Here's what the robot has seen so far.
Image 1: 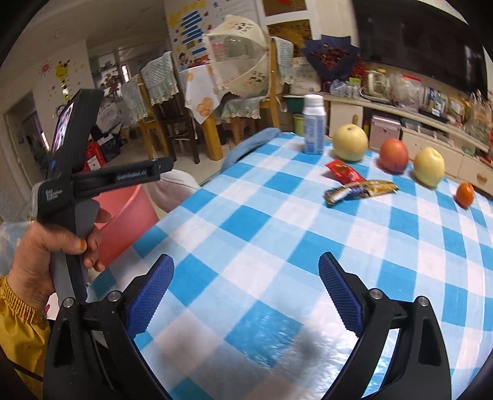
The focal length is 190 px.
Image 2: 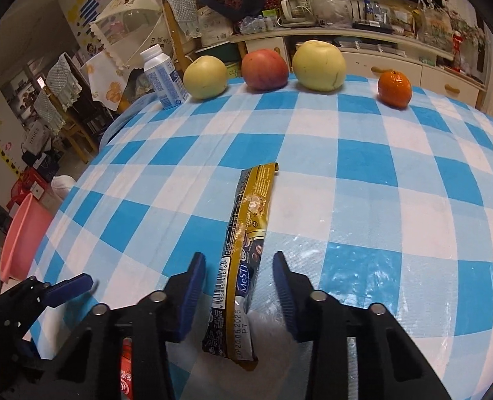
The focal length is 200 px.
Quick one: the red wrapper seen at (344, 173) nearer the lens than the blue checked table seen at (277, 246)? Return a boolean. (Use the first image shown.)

False

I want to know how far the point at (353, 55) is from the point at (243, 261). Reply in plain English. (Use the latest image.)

Around 1.277m, point to point.

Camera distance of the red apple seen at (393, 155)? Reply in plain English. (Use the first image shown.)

I'd estimate 0.286m.

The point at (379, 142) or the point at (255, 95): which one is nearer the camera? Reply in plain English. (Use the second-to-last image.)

That's the point at (379, 142).

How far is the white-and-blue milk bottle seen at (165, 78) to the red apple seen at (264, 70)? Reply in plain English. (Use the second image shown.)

Around 0.185m.

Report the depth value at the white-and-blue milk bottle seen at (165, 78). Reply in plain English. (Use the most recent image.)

That's 0.304m.

